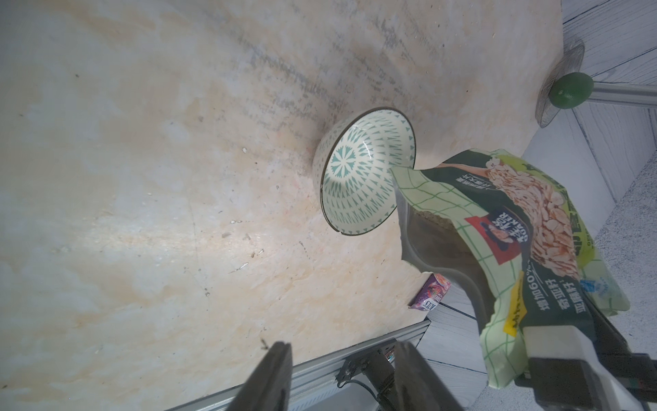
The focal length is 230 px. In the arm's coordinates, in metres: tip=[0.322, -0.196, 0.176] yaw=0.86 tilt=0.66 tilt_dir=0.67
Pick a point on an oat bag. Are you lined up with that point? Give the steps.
Oat bag: pixel (510, 210)
Where the gripper would land, going straight down: (225, 193)
Error right in the picture: about 0.163 m
Error up in the picture: about 0.003 m
Picture right, in the arm's axes = (cos(yaw), sin(yaw)) = (cos(0.86), sin(0.86)) = (0.652, 0.758)
Picture up, in the arm's axes = (-sin(yaw), cos(yaw)) = (-0.758, 0.652)
Move = error right * picture right + error up * picture up = 0.163 * (0.652, 0.758) + 0.003 * (-0.758, 0.652) = (0.104, 0.126) m
Goal = tip + move = (0.322, -0.196) + (0.104, 0.126) = (0.426, -0.070) m
Length of the move = sqrt(0.104^2 + 0.126^2) = 0.163 m
Lined up (within 0.02 m)? 0.163 >= 0.02, so no
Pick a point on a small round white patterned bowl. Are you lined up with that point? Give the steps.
Small round white patterned bowl: pixel (368, 144)
Where the gripper would land, going straight down: (225, 193)
Error right in the picture: about 0.150 m
Error up in the picture: about 0.018 m
Picture right, in the arm's axes = (cos(yaw), sin(yaw)) = (cos(0.86), sin(0.86)) = (0.652, 0.758)
Picture up, in the arm's axes = (-sin(yaw), cos(yaw)) = (-0.758, 0.652)
Move = error right * picture right + error up * picture up = 0.150 * (0.652, 0.758) + 0.018 * (-0.758, 0.652) = (0.084, 0.125) m
Goal = tip + move = (0.322, -0.196) + (0.084, 0.125) = (0.406, -0.071) m
Length of the move = sqrt(0.084^2 + 0.125^2) = 0.151 m
Lined up (within 0.02 m)? 0.151 >= 0.02, so no
